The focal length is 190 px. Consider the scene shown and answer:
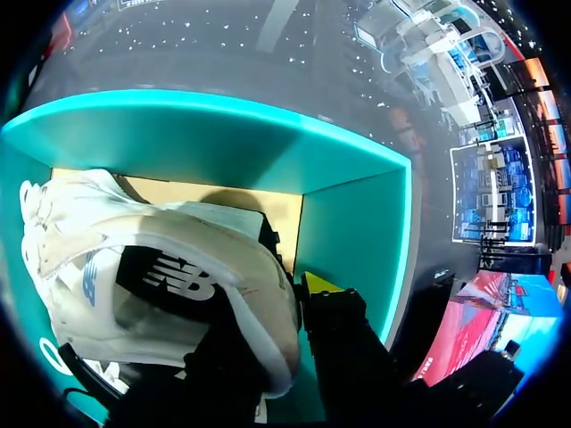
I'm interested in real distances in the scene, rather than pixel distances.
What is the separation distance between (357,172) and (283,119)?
65 mm

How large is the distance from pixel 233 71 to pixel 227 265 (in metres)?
0.238

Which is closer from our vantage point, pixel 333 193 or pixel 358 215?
pixel 358 215

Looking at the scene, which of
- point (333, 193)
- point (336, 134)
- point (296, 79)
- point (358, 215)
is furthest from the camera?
point (296, 79)

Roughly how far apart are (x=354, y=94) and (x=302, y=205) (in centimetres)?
21.4

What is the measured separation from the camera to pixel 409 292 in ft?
1.038

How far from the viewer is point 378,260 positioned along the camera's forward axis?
0.100 metres

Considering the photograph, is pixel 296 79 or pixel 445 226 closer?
pixel 296 79

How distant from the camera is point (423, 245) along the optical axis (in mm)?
331

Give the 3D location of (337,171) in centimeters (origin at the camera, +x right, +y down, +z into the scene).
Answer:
(3.0, -2.1, 11.4)

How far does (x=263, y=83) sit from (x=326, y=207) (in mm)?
179

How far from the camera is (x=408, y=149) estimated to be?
31.3 centimetres

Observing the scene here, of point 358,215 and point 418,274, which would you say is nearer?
point 358,215

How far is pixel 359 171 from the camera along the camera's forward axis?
10.8 cm

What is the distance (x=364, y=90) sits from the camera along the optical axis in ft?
0.901

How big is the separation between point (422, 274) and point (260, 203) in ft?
1.297

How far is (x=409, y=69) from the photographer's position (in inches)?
14.37

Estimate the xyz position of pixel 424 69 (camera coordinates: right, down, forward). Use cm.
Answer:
(49.2, -49.5, 42.2)

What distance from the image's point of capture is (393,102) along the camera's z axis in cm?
30.8

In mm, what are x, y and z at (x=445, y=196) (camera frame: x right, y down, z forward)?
(423, -24, 385)

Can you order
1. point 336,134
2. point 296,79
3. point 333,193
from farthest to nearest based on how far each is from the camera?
point 296,79, point 333,193, point 336,134

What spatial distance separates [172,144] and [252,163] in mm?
48

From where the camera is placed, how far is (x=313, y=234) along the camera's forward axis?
0.177 meters
